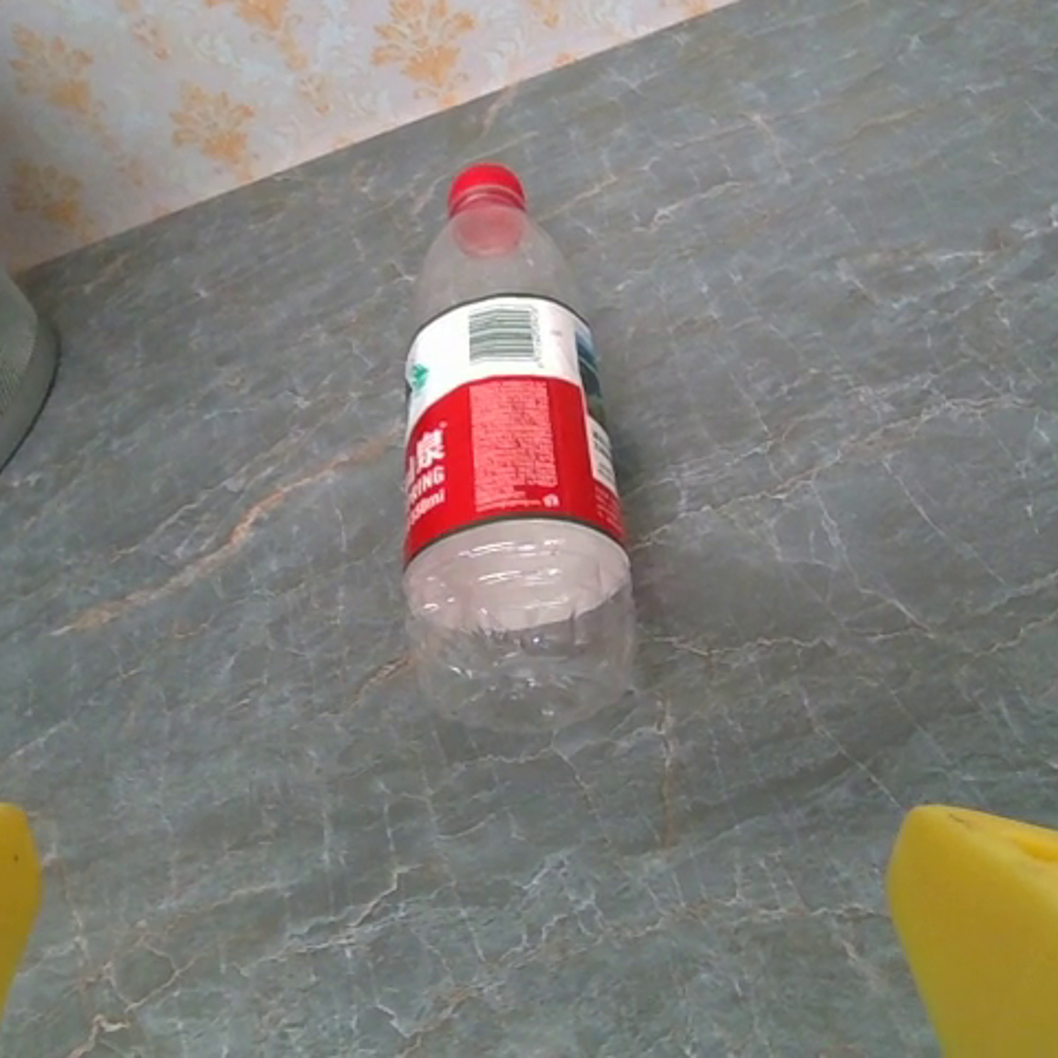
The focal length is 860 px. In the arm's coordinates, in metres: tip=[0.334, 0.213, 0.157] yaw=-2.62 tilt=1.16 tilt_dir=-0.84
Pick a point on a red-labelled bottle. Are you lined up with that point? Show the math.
Red-labelled bottle: at (510, 472)
Where the gripper would land, going straight down: (728, 1020)
Gap right in the picture ≈ -0.025 m
Gap up in the picture ≈ 0.129 m
Picture right, in the arm's axes = (cos(yaw), sin(yaw)) = (cos(-2.62), sin(-2.62)) = (-0.867, -0.498)
Picture up, in the arm's axes = (-sin(yaw), cos(yaw)) = (0.498, -0.867)
Move = gap right × picture right + gap up × picture up = -0.025 × (-0.867, -0.498) + 0.129 × (0.498, -0.867) = (0.086, -0.099) m
Goal = tip + move = (0.334, 0.213) + (0.086, -0.099) = (0.420, 0.114) m
Distance to move = √(0.086² + (-0.099)²) = 0.131 m
Lined up (within 0.02 m)? 0.131 ≥ 0.02, so no
